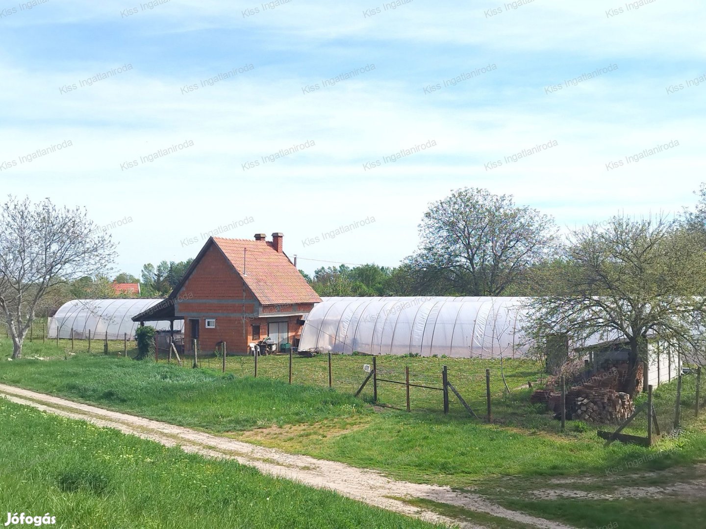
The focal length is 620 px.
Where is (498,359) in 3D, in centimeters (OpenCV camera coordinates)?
(789, 518, 3381)

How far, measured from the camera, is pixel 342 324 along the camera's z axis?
1554 inches

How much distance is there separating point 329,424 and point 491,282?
44.5 m

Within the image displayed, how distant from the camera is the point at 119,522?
6.51 metres

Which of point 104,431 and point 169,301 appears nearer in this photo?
point 104,431

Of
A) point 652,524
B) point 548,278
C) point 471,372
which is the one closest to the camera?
point 652,524

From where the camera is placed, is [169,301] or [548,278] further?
[169,301]

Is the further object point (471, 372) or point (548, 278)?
point (471, 372)

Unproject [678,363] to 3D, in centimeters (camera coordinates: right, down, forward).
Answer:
(1330, 404, 2547)

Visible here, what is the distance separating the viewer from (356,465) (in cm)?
1365

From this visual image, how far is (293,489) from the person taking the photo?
10.0 m

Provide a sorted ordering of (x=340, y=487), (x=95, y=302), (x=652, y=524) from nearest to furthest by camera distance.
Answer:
(x=652, y=524) → (x=340, y=487) → (x=95, y=302)

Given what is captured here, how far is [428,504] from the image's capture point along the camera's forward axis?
428 inches

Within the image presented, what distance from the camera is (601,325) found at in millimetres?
19344

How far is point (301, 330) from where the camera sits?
135 ft

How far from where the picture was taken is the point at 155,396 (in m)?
20.3

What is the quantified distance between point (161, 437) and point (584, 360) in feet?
50.9

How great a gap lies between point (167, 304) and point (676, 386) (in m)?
29.5

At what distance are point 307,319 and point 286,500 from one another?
31.9m

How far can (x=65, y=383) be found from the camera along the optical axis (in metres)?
22.9

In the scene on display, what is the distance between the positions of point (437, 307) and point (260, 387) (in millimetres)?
19524

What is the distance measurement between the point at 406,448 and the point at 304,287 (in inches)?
1147

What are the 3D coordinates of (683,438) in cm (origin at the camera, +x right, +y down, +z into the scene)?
(824, 434, 1552)
